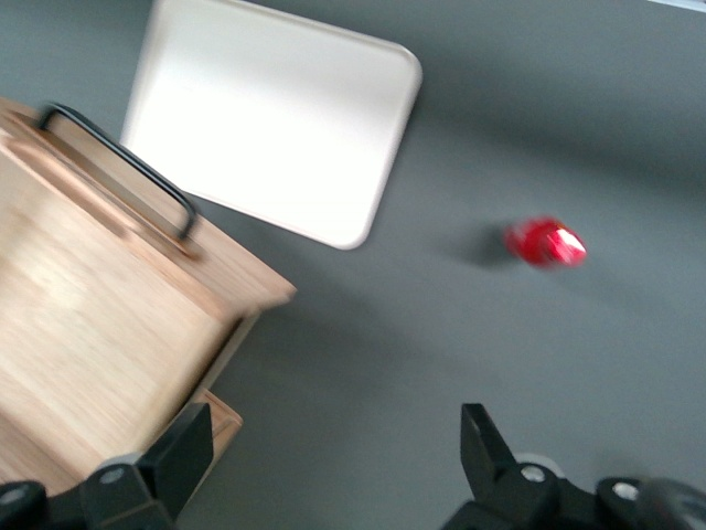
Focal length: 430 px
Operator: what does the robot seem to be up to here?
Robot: possibly tidying or moving objects on a table
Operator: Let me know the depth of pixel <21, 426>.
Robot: 442 mm
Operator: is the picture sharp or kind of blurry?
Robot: it's a bit soft and blurry, especially around the small shiny red object.
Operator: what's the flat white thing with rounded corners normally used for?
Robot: holding or carrying things
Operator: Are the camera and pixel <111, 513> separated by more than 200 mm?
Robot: No
